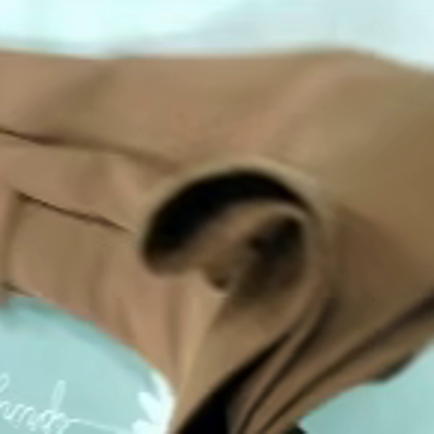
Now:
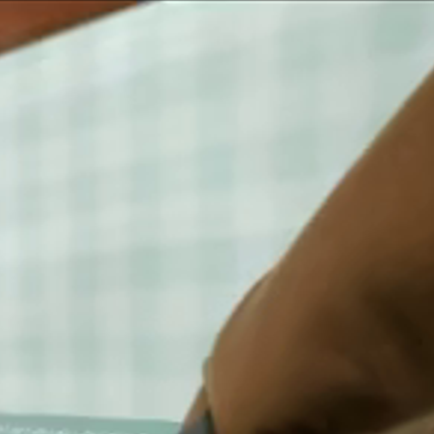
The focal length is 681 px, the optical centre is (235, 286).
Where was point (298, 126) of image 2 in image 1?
out of view
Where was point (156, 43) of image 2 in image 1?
out of view
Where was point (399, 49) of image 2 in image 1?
out of view
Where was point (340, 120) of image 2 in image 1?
out of view
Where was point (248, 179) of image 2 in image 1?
out of view
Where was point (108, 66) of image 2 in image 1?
out of view
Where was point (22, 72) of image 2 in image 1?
out of view
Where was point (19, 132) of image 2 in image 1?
out of view
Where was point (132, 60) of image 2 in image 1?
out of view
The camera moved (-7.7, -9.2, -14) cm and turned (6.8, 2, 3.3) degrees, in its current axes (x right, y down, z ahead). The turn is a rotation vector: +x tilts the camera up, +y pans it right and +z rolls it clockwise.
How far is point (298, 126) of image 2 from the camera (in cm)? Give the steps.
In image 1: out of view, so can't triangulate
Depth by eye ≈ 54.3 cm
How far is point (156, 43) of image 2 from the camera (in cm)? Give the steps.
In image 1: out of view, so can't triangulate
Depth by eye ≈ 62.6 cm
